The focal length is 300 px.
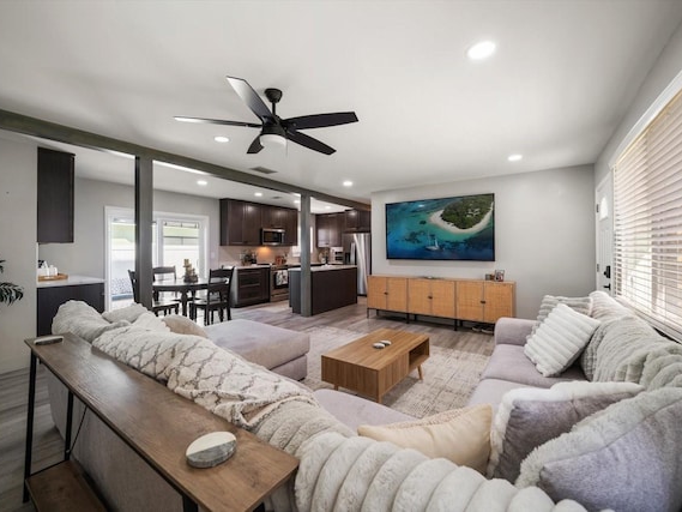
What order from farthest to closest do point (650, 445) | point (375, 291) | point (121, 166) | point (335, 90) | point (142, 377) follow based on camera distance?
point (375, 291) > point (121, 166) > point (335, 90) > point (142, 377) > point (650, 445)

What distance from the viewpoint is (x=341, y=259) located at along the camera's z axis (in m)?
8.56

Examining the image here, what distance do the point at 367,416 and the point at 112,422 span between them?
1.05 m

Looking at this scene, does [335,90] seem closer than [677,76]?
No

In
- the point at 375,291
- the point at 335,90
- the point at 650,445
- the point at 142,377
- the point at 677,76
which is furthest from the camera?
the point at 375,291

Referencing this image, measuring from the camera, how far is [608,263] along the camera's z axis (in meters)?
3.03

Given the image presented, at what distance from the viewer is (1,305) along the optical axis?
310cm

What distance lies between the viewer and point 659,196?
5.71 ft

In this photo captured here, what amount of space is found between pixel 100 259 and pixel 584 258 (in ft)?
24.6

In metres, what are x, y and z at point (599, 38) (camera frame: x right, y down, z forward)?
(1.46, -1.22, 1.65)

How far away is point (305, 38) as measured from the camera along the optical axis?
170cm

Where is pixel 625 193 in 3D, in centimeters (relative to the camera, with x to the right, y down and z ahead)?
(240, -53, 246)

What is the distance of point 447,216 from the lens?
4.99 m

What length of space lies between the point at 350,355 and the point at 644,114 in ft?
8.55

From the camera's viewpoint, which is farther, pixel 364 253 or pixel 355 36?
pixel 364 253

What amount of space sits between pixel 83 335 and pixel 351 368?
5.51 ft

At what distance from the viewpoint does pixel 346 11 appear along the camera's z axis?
4.90 ft

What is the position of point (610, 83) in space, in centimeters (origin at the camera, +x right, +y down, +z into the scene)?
(192, -122, 207)

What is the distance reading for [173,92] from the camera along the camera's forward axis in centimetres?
230

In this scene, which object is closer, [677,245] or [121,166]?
[677,245]

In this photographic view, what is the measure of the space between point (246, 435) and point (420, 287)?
447cm

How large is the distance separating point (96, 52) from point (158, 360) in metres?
1.92

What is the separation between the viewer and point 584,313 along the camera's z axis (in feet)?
7.08
